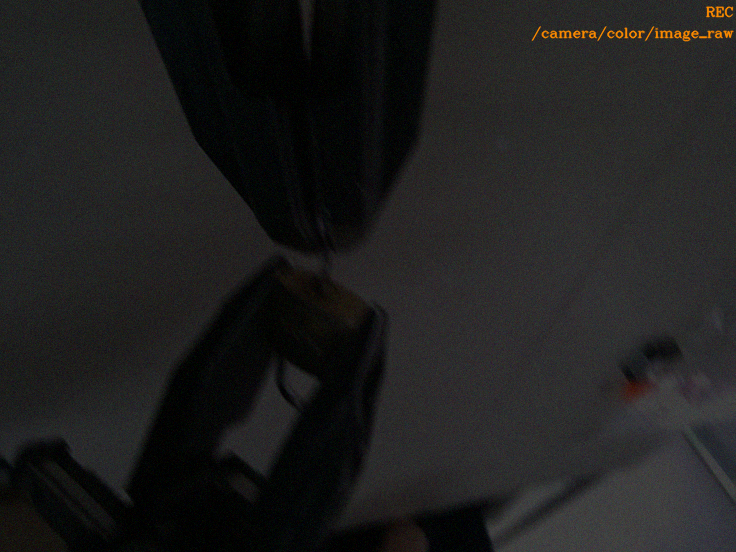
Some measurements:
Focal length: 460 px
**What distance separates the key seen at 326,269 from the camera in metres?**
0.11 metres

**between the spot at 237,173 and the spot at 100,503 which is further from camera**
the spot at 100,503

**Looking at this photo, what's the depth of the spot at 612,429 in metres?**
0.54 metres

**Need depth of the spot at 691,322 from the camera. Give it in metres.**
0.38 metres

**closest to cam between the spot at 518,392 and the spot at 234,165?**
the spot at 234,165

